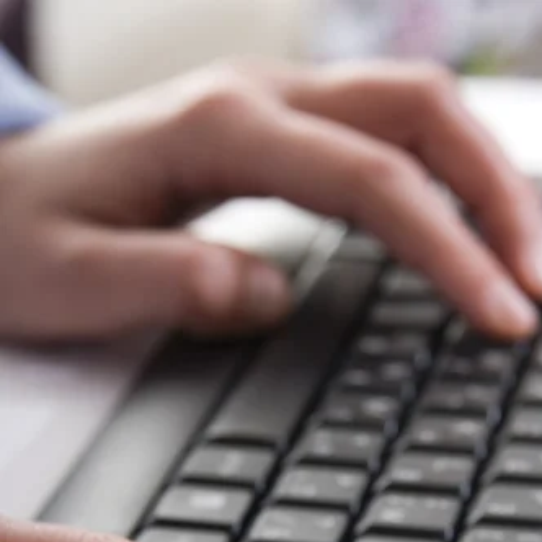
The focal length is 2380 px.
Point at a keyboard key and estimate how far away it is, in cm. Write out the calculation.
Location: (294, 363)
Opposite edges: (237, 441), (369, 263)
Size in pixels = sqrt((369 - 237)^2 + (441 - 263)^2) = 222 px
True size: about 5.5 cm
Depth = focal length * true size / size in pixels = 2380 * 5.5 / 222 = 59.0 cm
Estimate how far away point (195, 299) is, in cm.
61.1
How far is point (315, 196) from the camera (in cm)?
63.5
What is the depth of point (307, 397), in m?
0.57
